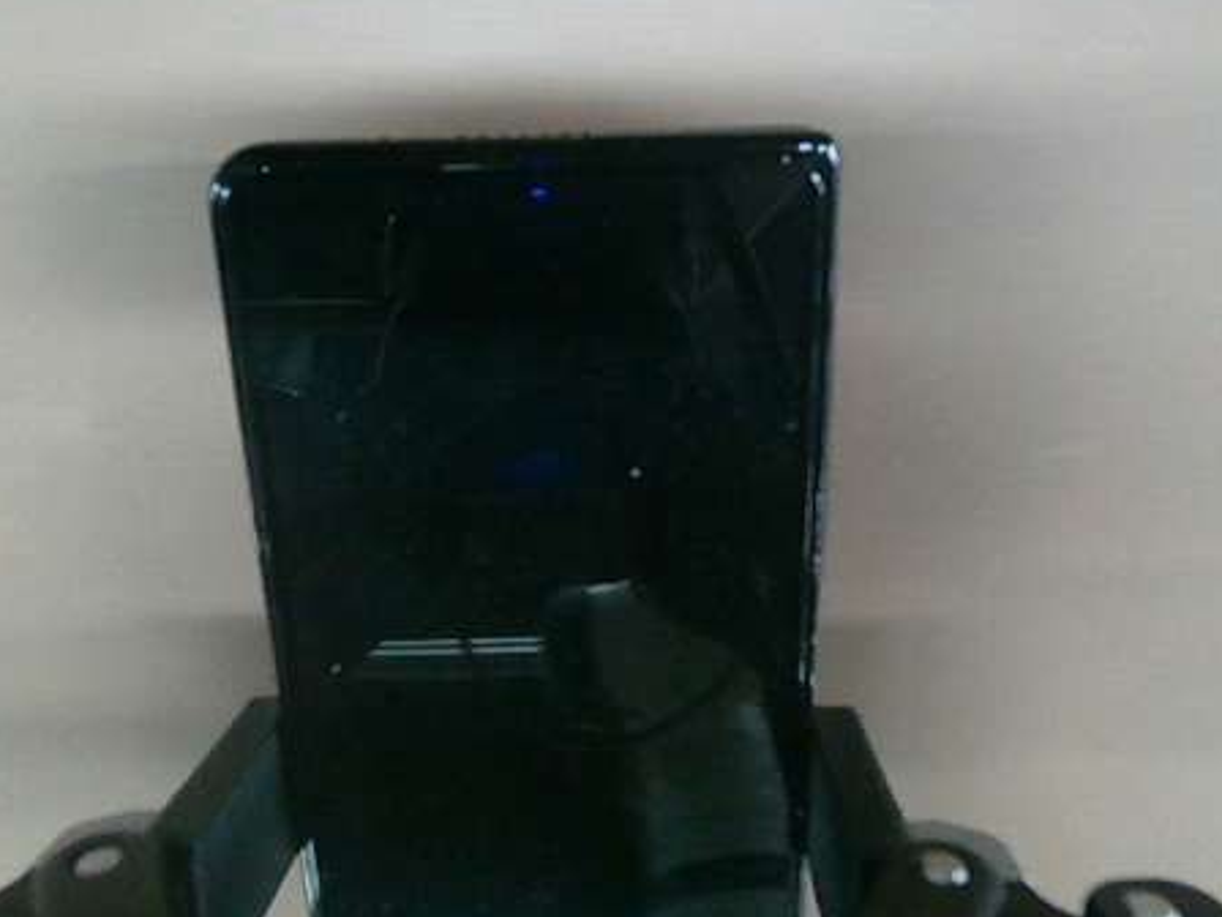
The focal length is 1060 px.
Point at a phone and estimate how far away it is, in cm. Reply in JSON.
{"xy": [530, 358], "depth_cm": 12.4}
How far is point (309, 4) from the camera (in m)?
0.149
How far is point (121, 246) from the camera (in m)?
0.158
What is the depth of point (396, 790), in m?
0.141
